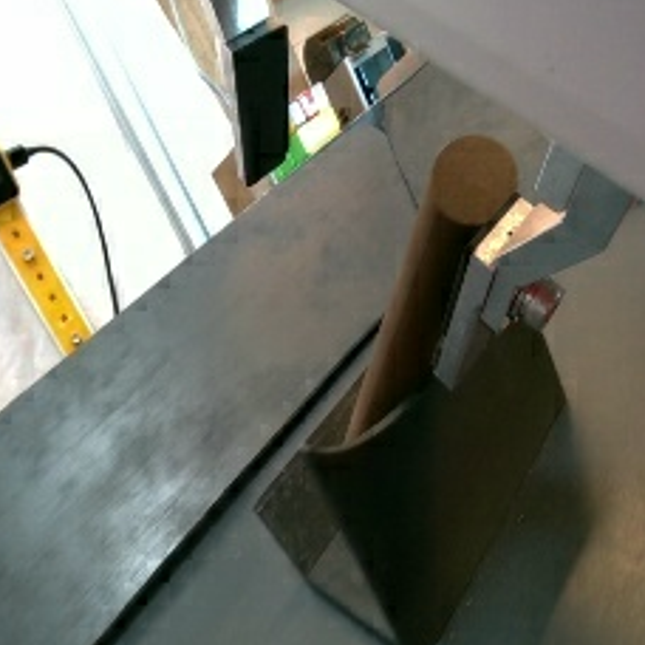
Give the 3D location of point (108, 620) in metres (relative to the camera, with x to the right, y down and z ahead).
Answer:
(-0.149, 0.157, 0.302)

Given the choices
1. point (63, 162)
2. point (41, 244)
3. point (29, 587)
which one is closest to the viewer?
point (29, 587)

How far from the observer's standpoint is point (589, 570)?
14.4 cm

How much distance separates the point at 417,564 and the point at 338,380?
25.2 cm

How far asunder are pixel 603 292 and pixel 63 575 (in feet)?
1.27

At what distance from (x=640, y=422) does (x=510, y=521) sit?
59mm

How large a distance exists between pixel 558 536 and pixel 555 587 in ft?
0.06

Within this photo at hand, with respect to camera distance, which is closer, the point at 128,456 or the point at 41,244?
the point at 128,456

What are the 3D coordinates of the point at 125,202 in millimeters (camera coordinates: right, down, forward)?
(-243, -112, 547)

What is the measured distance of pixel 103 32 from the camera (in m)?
0.53

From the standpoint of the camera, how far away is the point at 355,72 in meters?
2.80

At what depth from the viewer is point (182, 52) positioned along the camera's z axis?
571mm

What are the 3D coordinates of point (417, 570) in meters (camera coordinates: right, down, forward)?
(0.034, 0.066, 0.155)

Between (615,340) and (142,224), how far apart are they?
0.51 meters

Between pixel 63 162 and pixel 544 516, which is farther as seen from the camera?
pixel 63 162

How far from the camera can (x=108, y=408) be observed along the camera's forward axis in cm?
39.0

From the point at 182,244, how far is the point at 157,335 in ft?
0.53

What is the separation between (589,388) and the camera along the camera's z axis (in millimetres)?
204

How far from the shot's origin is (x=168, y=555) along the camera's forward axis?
0.32m

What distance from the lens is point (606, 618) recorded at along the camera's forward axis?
0.13 m

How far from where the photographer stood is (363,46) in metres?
2.92

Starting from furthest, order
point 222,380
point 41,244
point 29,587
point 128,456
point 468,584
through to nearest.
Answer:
point 41,244
point 222,380
point 128,456
point 29,587
point 468,584
